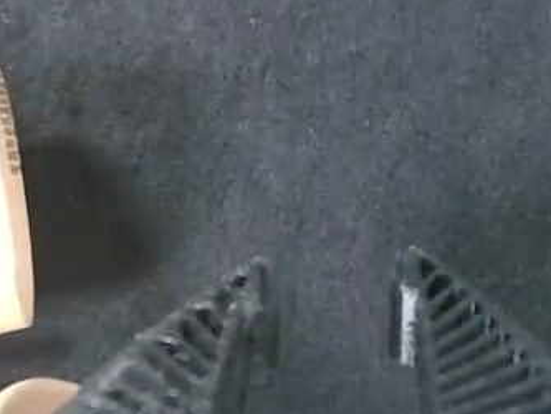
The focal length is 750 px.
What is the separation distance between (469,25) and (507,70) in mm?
14

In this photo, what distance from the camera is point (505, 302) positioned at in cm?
17.6

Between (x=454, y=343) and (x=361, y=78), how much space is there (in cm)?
8.8

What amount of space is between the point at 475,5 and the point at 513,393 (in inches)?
4.44

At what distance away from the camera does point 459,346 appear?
0.109m

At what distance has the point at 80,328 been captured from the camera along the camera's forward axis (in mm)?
180

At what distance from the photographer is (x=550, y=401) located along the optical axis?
3.75 inches

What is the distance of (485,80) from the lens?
18.0cm

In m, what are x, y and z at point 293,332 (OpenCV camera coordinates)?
(0.004, 0.029, 0.178)

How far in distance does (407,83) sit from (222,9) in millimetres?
49

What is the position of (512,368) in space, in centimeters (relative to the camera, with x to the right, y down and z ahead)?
(3.3, 2.2, 10.2)

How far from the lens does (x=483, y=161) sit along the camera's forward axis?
0.586 feet

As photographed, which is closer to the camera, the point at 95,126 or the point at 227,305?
the point at 227,305

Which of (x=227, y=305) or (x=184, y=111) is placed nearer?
(x=227, y=305)

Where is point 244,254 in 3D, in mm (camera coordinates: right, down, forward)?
(-7, 11, 180)

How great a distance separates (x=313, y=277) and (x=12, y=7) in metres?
0.097

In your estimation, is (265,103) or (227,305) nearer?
(227,305)

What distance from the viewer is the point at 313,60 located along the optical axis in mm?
182

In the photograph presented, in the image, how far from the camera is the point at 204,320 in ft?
0.389

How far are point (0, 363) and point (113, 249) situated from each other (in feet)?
0.118

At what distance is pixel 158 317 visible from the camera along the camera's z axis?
17.9 cm
